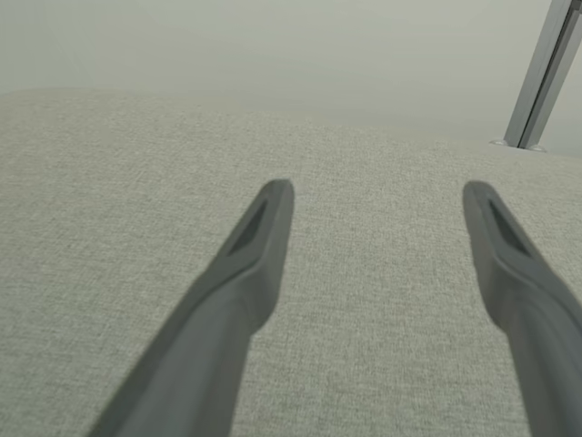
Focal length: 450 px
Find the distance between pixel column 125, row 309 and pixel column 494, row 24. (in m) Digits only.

0.629

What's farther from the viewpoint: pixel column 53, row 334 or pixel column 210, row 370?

pixel column 53, row 334

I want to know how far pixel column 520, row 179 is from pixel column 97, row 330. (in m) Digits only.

0.328

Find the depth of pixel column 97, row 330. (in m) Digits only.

0.236

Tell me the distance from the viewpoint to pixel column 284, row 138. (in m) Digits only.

0.408

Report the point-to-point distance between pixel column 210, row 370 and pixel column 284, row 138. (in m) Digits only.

0.351

